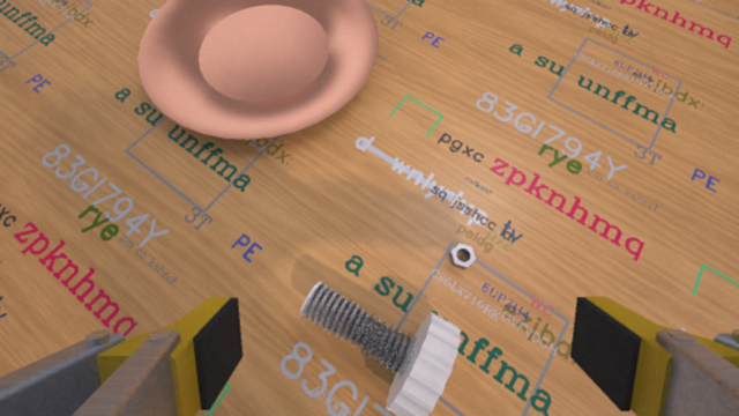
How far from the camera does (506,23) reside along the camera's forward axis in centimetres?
27.5

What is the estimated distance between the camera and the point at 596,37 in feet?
0.89

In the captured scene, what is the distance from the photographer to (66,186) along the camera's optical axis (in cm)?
21.6

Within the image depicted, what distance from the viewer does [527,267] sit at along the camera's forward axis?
0.651ft

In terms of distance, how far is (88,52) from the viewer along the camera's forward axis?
26.0 cm

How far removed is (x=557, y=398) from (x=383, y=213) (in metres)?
0.14

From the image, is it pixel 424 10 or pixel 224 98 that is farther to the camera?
pixel 424 10

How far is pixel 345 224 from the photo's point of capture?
0.21 metres

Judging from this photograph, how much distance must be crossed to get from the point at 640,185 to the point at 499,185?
94mm

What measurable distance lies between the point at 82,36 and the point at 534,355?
1.312 feet

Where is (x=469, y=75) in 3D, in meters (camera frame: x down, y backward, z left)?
(-0.102, -0.254, -0.077)

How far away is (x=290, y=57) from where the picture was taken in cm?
25.4

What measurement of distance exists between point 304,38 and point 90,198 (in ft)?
0.62

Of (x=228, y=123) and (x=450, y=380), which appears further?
(x=228, y=123)

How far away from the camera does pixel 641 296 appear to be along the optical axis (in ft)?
0.63

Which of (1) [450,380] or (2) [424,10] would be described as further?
(2) [424,10]

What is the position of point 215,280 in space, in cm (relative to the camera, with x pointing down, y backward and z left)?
(4.3, -19.4, 9.1)
